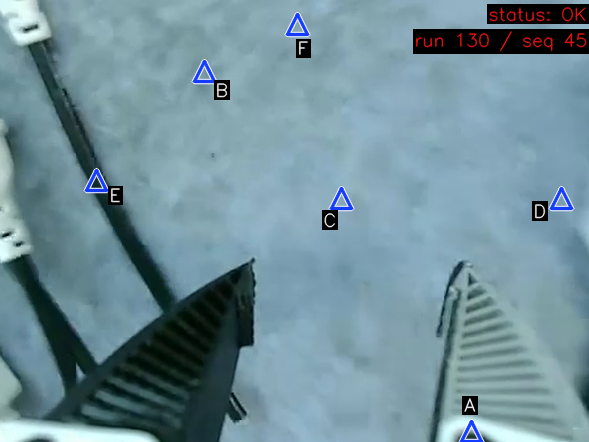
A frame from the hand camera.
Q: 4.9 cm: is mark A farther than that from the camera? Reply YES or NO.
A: YES
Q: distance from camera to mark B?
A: 12.9 cm
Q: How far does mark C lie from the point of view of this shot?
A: 13.8 cm
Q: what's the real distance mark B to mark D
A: 9.4 cm
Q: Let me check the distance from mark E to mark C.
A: 6.8 cm
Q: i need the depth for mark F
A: 12.2 cm
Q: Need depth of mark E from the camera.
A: 14.4 cm
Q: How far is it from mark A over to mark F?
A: 9.2 cm
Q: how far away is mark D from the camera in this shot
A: 13.0 cm
